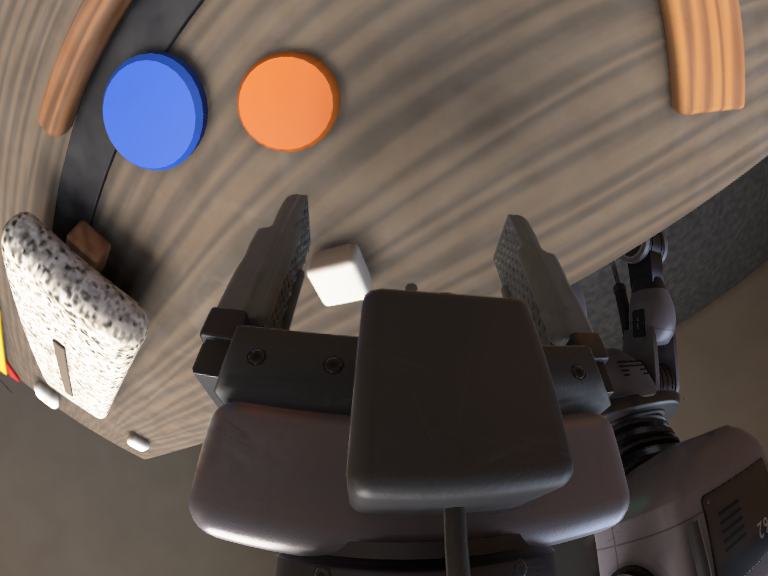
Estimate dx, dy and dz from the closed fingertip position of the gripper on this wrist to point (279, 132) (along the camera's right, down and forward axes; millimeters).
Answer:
(-76, -67, 25)

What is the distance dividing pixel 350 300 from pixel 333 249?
0.042m

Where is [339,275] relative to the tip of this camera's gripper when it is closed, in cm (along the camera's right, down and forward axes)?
(-4.4, 2.1, 8.1)

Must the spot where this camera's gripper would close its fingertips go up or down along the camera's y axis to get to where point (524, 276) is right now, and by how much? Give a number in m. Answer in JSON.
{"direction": "down", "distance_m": 0.025}

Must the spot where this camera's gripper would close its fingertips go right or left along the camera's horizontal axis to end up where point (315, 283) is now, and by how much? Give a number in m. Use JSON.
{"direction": "left", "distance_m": 0.063}

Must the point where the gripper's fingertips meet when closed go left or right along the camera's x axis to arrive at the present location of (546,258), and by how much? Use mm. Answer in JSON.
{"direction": "right", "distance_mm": 55}

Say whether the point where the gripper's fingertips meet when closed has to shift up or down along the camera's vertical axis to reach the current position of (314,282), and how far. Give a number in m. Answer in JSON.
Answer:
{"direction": "down", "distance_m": 0.025}

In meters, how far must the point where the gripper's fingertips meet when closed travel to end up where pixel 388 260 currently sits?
0.106

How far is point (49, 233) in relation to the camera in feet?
0.592

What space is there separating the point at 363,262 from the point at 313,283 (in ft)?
0.137

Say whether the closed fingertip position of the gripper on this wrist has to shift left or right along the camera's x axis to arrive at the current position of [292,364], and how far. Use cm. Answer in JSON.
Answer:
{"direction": "left", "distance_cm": 3.1}

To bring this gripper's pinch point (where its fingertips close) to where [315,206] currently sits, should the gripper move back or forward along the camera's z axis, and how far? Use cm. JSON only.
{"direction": "forward", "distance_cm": 7.3}

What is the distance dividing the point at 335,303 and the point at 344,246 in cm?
4.6

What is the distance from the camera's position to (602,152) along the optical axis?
0.186 metres

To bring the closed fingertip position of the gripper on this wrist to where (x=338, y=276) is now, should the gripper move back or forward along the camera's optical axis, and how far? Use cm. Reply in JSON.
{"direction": "forward", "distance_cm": 8.1}

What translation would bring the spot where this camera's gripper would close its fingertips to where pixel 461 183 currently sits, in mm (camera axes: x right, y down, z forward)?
(42, -42, 58)

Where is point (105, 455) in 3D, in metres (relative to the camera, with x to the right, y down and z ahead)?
(-1.785, 1.074, 1.355)

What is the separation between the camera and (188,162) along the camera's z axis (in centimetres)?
20.0

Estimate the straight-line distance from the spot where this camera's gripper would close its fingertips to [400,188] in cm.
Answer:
7.4

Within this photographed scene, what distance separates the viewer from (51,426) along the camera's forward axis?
3.699 ft
